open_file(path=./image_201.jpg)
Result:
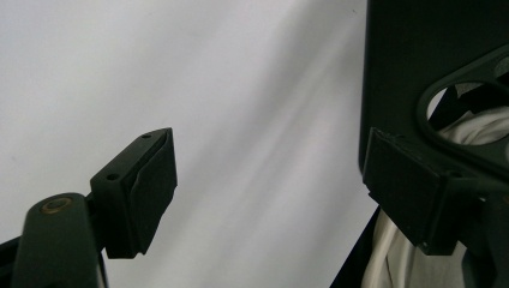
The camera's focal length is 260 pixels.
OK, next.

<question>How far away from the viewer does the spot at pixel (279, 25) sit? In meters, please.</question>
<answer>~0.234 m</answer>
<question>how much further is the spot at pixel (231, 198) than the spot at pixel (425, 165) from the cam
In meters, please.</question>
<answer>~0.147 m</answer>
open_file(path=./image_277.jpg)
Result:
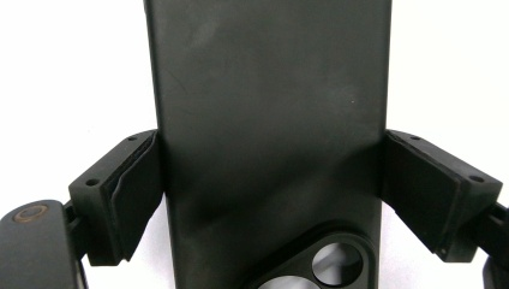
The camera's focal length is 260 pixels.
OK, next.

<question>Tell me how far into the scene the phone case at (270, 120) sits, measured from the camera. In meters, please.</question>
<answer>~0.083 m</answer>
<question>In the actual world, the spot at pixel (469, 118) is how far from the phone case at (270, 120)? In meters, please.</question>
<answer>~0.079 m</answer>
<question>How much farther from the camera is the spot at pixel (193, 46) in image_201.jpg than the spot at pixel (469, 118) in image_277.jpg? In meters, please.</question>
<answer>0.121 m</answer>
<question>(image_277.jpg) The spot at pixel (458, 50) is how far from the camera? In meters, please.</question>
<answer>~0.094 m</answer>
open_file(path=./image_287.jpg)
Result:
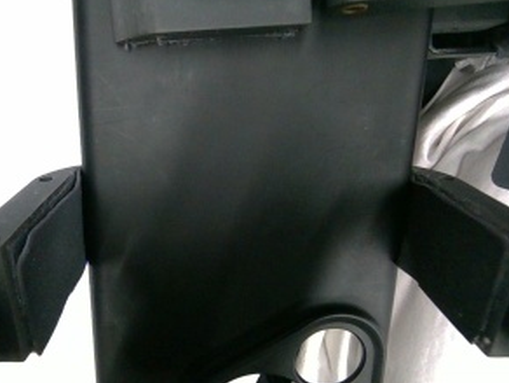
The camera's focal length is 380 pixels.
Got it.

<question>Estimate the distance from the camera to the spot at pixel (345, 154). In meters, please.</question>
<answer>~0.086 m</answer>
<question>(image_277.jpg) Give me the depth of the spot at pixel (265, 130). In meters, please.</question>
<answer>~0.084 m</answer>
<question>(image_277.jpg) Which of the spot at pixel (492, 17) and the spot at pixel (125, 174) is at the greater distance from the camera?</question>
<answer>the spot at pixel (492, 17)</answer>
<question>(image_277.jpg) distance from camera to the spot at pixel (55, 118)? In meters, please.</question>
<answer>~0.097 m</answer>
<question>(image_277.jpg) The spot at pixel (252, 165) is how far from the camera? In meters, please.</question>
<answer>~0.086 m</answer>
